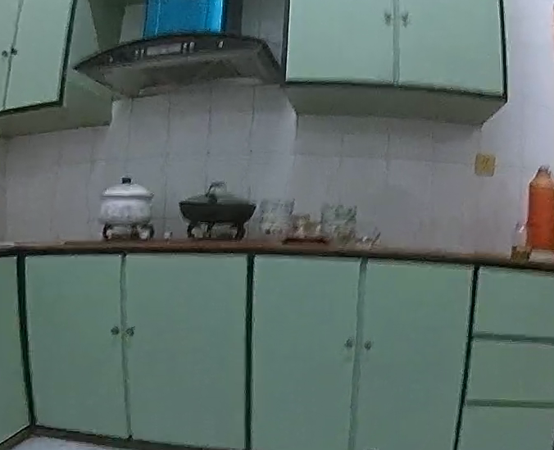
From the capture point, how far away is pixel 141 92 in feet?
7.51

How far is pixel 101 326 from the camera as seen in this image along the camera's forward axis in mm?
1758

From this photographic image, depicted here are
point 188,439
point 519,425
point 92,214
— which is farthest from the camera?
point 92,214

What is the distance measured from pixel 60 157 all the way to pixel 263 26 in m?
1.18

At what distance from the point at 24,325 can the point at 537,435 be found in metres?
2.00

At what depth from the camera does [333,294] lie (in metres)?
1.61

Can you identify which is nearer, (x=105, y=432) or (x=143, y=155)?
(x=105, y=432)

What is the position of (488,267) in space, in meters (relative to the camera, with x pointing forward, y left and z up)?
(1.525, -0.684, -0.119)

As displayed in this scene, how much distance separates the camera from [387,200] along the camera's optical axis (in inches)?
83.59

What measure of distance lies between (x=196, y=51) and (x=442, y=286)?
122.0 cm

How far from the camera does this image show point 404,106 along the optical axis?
191.0cm

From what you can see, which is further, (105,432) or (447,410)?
(105,432)

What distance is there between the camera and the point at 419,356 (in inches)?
61.48

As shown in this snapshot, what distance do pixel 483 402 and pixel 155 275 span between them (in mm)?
1218

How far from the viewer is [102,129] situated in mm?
2358

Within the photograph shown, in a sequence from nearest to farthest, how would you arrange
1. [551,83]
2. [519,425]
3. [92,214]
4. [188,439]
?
[519,425]
[188,439]
[551,83]
[92,214]

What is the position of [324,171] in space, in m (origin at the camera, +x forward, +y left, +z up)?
(2.171, -0.204, 0.234)

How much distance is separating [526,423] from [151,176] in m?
1.89

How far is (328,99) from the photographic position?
190.9cm

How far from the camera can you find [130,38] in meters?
2.33

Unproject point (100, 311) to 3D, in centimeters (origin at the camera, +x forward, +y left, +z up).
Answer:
(175.7, 65.5, -29.7)

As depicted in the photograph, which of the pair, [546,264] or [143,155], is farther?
[143,155]

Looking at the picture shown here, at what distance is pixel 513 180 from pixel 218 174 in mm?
1299
